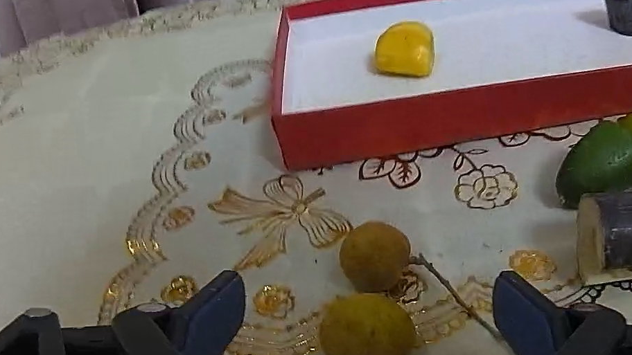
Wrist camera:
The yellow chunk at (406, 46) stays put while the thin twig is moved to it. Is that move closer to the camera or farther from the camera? Farther.
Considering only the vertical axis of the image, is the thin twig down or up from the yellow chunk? Down.
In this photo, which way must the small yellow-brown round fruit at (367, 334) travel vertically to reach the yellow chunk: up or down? Up.
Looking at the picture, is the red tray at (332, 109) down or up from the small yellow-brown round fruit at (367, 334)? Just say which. Up.
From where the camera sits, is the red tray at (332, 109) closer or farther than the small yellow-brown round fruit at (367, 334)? Farther.
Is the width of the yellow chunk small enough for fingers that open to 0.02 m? Nope.
